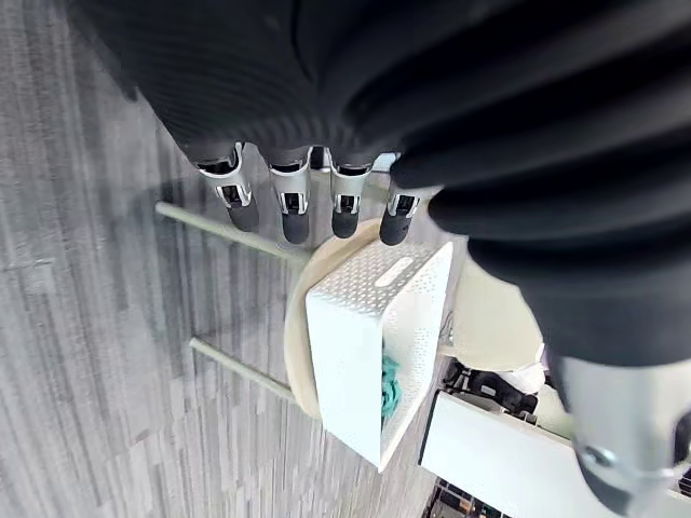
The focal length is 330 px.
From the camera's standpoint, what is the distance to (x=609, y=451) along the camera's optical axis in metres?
0.10

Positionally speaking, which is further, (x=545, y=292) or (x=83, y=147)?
(x=83, y=147)

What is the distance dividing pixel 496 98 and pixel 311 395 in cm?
62.5

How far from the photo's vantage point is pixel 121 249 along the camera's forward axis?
66.3 cm

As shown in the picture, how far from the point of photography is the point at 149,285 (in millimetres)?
729

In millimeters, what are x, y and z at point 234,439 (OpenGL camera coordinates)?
(-398, -572, -1101)

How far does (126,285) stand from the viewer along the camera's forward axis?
2.262ft

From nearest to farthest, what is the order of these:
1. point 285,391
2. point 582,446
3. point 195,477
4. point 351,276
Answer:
1. point 582,446
2. point 351,276
3. point 285,391
4. point 195,477

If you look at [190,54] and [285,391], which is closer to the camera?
[190,54]

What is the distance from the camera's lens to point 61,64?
1.693 feet

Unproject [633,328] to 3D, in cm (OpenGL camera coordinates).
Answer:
(5.5, -1.2, -6.4)

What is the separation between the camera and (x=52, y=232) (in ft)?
1.85

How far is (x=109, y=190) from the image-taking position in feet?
2.03

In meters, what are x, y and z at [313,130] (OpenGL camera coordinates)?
(-0.010, 0.035, -0.081)

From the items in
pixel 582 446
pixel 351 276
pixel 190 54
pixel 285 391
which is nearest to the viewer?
pixel 190 54

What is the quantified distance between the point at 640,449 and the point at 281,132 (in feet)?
0.44

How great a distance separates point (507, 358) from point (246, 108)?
0.88 metres

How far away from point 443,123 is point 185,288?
33.83 inches

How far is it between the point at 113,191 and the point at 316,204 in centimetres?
60.0

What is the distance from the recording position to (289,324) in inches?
20.27

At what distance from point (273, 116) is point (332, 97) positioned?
0.02 m

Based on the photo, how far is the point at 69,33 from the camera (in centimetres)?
51.4

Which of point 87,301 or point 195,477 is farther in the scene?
point 195,477
